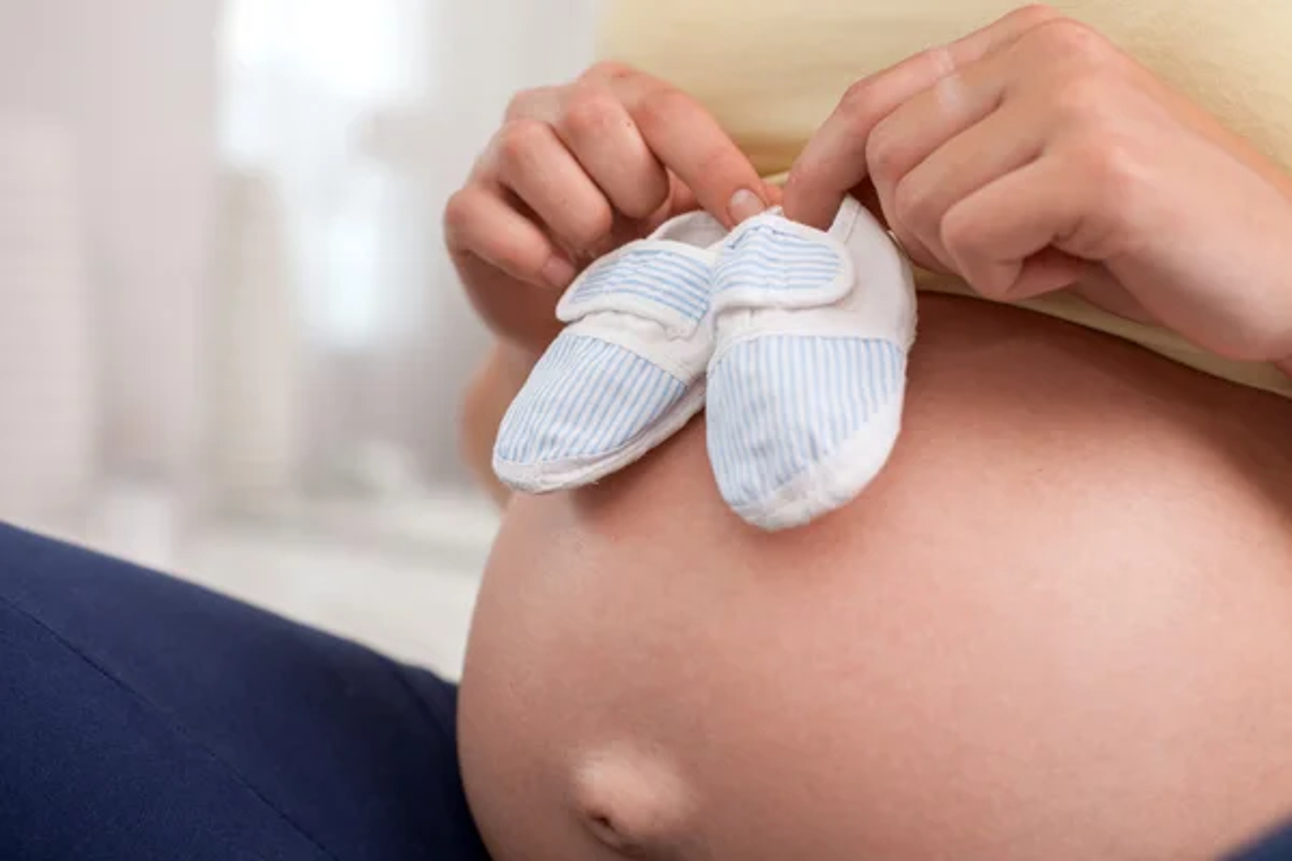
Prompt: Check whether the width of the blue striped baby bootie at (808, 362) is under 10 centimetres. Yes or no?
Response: Yes.

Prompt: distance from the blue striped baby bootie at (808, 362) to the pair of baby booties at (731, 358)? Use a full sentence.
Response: The distance of the blue striped baby bootie at (808, 362) from the pair of baby booties at (731, 358) is about 2.2 centimetres.

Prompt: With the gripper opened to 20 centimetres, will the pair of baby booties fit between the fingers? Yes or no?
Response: Yes.

